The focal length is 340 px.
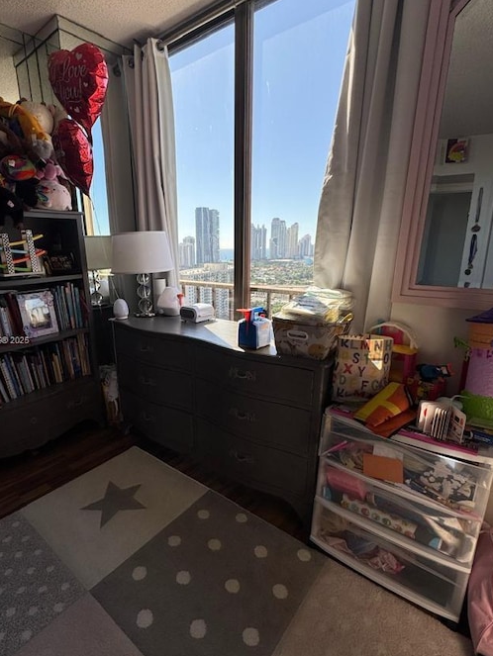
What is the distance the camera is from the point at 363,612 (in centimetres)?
119

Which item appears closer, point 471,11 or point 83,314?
point 471,11

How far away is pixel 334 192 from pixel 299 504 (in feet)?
4.59

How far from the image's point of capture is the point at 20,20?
78.2 inches

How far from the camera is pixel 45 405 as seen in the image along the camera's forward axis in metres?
1.89

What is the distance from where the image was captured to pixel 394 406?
126 centimetres

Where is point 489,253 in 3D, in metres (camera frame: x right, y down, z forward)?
(0.87, -0.26, 1.31)

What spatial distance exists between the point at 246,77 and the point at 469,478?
220cm

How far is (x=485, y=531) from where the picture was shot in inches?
53.3

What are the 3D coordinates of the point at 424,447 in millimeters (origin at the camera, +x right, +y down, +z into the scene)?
(594, 409, 1180)

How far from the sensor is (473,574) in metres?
1.20

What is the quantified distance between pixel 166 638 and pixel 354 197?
183 centimetres

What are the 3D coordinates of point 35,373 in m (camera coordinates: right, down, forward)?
(-1.28, 0.28, 1.93)

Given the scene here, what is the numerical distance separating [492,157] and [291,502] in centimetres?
154

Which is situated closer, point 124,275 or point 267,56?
point 267,56

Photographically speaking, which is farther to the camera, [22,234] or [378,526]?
[22,234]

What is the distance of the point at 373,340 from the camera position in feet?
4.30

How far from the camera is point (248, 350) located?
59.7 inches

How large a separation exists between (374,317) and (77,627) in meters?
1.64

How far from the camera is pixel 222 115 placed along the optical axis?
2135mm

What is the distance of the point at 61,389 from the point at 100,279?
2.92 feet

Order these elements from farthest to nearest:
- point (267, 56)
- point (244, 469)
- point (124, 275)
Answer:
point (124, 275) > point (267, 56) > point (244, 469)

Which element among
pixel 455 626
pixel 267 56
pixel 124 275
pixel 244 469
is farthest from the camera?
pixel 124 275
